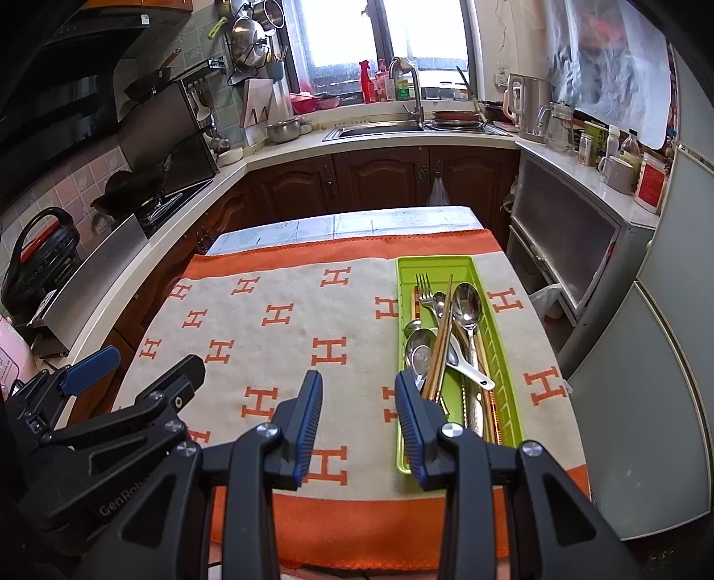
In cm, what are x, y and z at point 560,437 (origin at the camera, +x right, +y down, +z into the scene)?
(21.7, 14.0, 20.7)

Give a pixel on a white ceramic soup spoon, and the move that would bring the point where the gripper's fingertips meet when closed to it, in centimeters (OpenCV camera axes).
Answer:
[469, 368], offset (12.0, 3.1, 14.6)

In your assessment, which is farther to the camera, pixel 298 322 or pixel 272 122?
pixel 272 122

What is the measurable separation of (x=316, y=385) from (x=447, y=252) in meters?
0.419

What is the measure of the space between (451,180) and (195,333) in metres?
0.992

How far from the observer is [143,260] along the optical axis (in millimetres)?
457

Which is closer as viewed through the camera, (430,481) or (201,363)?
(430,481)

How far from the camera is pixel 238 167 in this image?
87.5 centimetres

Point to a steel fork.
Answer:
(425, 290)

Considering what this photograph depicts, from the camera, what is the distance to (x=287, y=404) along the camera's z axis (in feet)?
0.318

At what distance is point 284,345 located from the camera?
14.26 inches

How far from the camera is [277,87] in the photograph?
1.017 metres

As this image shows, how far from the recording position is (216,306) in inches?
17.47

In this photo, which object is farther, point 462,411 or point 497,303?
point 497,303

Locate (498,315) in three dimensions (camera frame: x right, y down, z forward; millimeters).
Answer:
(198, 12, 348)

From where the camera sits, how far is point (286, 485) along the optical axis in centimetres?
6.7

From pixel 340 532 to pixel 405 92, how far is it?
1.662 metres

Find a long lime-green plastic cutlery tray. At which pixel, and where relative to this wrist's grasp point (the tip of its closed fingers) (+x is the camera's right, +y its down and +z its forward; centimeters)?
[500, 357], offset (15.2, 1.8, 13.3)

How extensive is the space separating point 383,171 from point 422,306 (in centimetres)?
75.7

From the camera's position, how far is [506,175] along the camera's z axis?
34.85 inches

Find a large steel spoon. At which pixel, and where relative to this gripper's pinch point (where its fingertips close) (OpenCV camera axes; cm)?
[467,305], offset (13.7, -3.8, 19.7)
